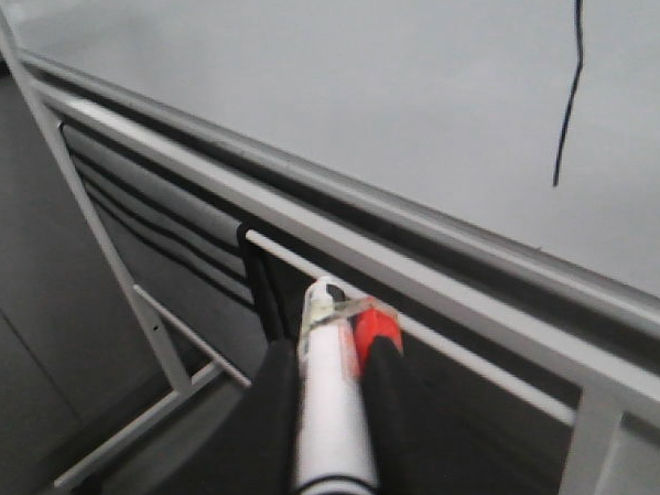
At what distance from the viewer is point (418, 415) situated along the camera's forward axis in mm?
83

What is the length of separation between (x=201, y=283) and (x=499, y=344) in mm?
406

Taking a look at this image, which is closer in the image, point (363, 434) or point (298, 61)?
point (363, 434)

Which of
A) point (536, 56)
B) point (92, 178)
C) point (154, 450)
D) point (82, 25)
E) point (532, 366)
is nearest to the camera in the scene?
point (536, 56)

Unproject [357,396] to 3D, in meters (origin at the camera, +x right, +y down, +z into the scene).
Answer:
(0.005, 0.026, 0.097)

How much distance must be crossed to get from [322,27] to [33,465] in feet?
3.411

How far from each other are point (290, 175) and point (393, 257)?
0.090 meters

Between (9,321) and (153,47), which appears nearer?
(153,47)

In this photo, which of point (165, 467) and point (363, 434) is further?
point (165, 467)

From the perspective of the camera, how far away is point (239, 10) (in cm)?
32.4

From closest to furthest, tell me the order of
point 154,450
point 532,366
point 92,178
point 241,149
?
point 532,366 → point 241,149 → point 92,178 → point 154,450

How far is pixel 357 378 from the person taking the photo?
10.4cm

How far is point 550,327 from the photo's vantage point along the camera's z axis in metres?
0.275

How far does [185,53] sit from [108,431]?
0.912 m

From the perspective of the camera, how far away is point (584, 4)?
18.1cm

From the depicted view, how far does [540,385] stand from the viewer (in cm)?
30.5

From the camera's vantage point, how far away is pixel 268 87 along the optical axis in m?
0.340

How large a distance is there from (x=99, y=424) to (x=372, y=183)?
963mm

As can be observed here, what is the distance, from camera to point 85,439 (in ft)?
3.456

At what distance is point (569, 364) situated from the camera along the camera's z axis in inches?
10.54

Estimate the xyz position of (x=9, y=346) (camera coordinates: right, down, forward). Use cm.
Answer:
(-51.1, 15.8, 87.6)

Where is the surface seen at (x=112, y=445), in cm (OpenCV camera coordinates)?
(-42.0, 38.3, 106.8)

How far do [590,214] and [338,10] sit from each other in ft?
0.491
